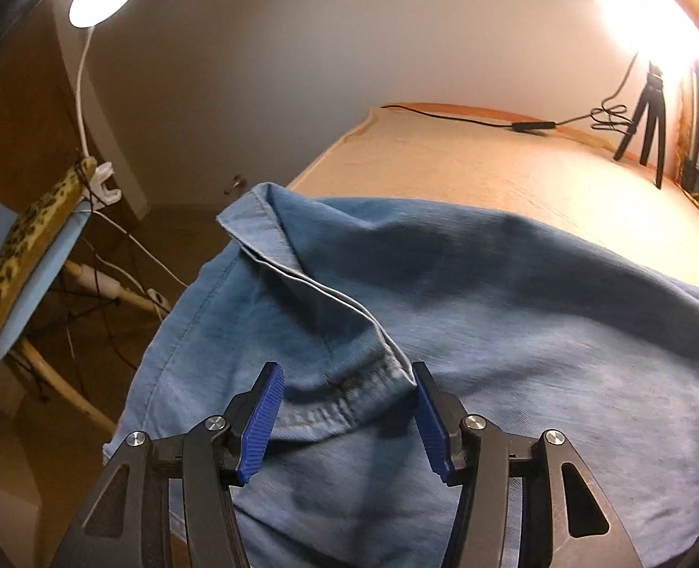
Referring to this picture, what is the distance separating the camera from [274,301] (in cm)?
15.8

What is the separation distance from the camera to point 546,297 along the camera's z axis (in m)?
0.124

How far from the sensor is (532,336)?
0.376 feet

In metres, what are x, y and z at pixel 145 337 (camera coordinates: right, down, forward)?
(-0.607, 0.152, 0.670)

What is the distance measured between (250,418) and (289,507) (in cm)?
5.1

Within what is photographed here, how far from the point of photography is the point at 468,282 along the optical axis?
13.8 cm

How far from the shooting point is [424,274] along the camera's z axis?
145 mm

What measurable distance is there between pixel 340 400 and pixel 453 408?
0.170 feet

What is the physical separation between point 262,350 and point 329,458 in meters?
0.067

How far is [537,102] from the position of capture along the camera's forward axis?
0.344 m

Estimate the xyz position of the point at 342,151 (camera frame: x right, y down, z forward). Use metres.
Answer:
(-0.008, -0.156, 0.308)

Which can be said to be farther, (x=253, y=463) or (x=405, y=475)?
(x=405, y=475)

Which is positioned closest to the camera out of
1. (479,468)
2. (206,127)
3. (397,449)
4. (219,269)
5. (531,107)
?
(479,468)

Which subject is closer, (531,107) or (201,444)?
(201,444)

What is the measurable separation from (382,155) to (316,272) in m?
0.192

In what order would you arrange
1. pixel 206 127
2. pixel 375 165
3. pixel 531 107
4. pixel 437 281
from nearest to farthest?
1. pixel 437 281
2. pixel 375 165
3. pixel 531 107
4. pixel 206 127

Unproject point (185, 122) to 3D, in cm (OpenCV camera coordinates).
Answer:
(-53.4, -53.7, 70.1)

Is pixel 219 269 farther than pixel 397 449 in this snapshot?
Yes

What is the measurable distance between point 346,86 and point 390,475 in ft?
2.041

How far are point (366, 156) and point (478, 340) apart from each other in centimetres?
24.1

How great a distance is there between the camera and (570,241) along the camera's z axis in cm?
12.3

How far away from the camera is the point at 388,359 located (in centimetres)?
11.2

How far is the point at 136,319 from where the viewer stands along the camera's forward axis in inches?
28.38
